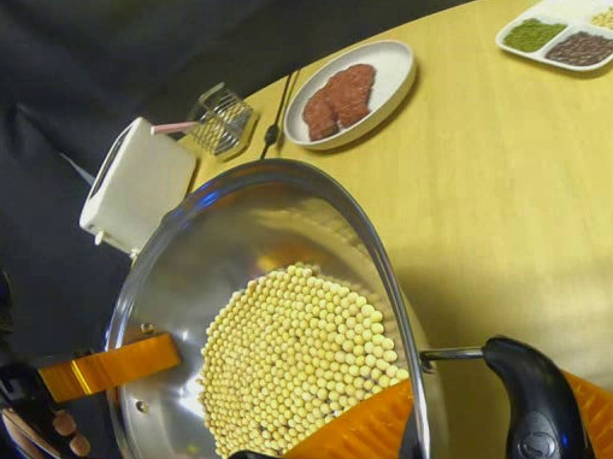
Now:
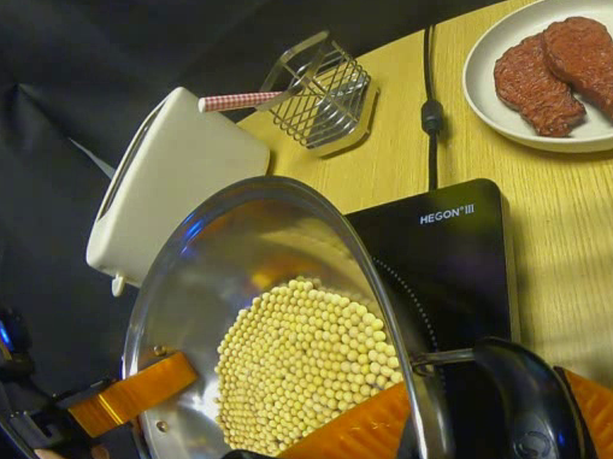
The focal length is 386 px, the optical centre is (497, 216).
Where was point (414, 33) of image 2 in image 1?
[280, 79]
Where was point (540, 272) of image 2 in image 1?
hidden
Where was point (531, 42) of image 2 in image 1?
[327, 85]
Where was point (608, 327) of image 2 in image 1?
hidden
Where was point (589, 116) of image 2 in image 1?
[341, 128]
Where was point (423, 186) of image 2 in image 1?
hidden
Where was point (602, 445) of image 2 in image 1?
on the gripper
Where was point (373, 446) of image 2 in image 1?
on the gripper
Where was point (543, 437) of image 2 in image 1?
on the gripper
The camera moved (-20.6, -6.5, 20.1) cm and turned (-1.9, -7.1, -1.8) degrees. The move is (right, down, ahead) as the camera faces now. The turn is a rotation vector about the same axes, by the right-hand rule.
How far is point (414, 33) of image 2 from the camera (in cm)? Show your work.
Match in image 1: (280, 79)
Lens distortion: too large to triangulate
Estimated depth ≈ 44.5 cm
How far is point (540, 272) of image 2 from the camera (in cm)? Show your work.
Match in image 1: hidden, so can't triangulate
Estimated depth ≈ 23.5 cm
